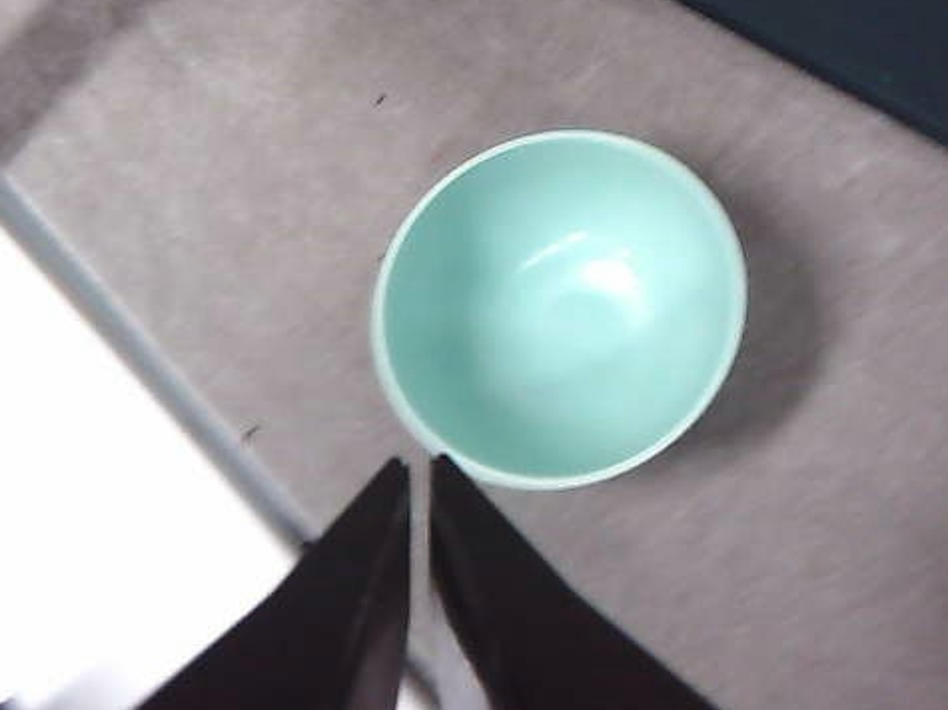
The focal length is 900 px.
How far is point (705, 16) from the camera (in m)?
0.365
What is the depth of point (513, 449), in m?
0.307
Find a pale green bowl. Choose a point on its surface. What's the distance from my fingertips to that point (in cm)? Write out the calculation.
Where the fingertips would meet: pixel (422, 486), depth ~ 12.3 cm
Pale green bowl: pixel (559, 306), depth ~ 34.5 cm
Ahead = object depth - fingertip depth = 34.5 - 12.3 = 22.2 cm
Right of the fingertips ~ 5.5 cm
Down from the fingertips ~ -1.6 cm
Total distance = sqrt(ahead**2 + right**2 + down**2) = sqrt(22.2**2 + 5.5**2 + (-1.6)**2) = 22.9 cm
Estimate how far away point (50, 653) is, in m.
0.372
